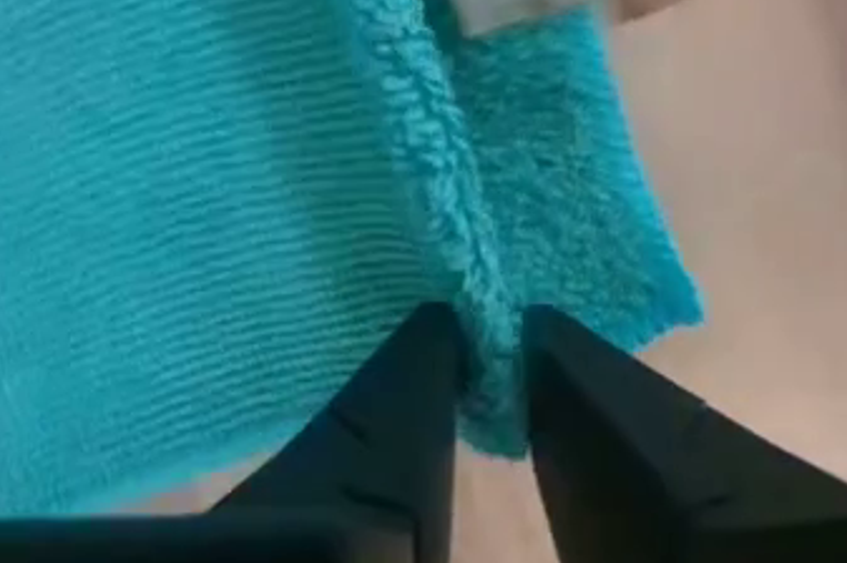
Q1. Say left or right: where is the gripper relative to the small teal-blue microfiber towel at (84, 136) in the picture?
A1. right

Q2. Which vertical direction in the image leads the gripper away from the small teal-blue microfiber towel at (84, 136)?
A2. down

